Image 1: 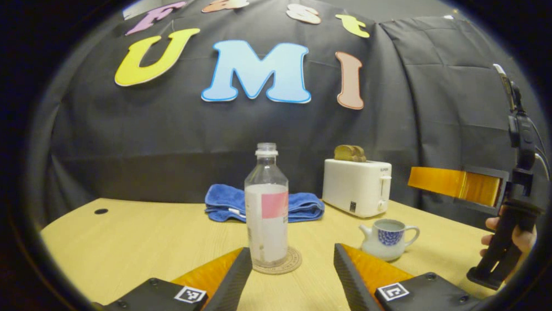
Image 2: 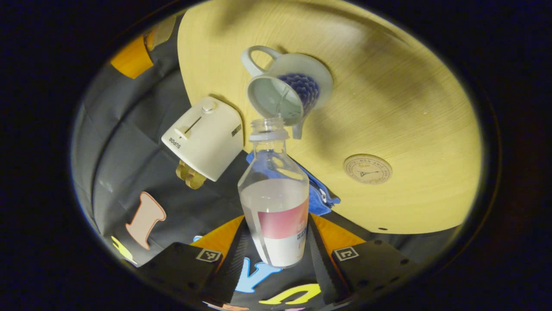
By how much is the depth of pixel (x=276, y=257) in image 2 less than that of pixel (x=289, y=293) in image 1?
5.3 cm
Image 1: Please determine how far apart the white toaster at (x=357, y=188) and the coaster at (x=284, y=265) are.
around 30.8 cm
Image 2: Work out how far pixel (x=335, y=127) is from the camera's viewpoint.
around 19.8 cm
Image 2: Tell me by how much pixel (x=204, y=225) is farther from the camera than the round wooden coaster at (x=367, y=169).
around 14.5 cm
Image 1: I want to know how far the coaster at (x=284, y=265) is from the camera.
around 21.9 cm
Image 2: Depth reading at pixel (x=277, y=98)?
around 15.8 cm
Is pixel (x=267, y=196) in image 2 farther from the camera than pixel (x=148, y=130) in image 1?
no
